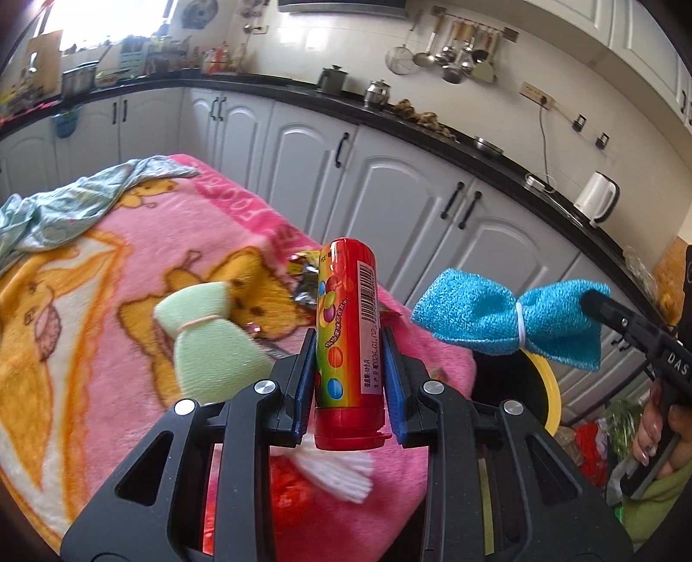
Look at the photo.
Q: In this image, is the pink blanket located at (129, 269) over 20in away from the camera?
(1) No
(2) Yes
A: 1
Q: The red candy tube located at (348, 329) to the pink blanket located at (129, 269), how far?
(1) 27in
(2) 13in
(3) 60in
(4) 130in
A: 2
Q: the depth at the point at (529, 404)?
(1) 31in
(2) 16in
(3) 8in
(4) 4in
A: 2
Q: What's the straight distance from the crumpled wrapper located at (307, 276) over to the point at (234, 230)?
(1) 6in
(2) 4in
(3) 20in
(4) 11in
A: 1
Q: Estimate the camera's range to the crumpled wrapper located at (307, 276).
(1) 12in
(2) 23in
A: 1
Q: Looking at this photo, what's the depth of the red candy tube located at (348, 329)?
(1) 4in
(2) 2in
(3) 8in
A: 1
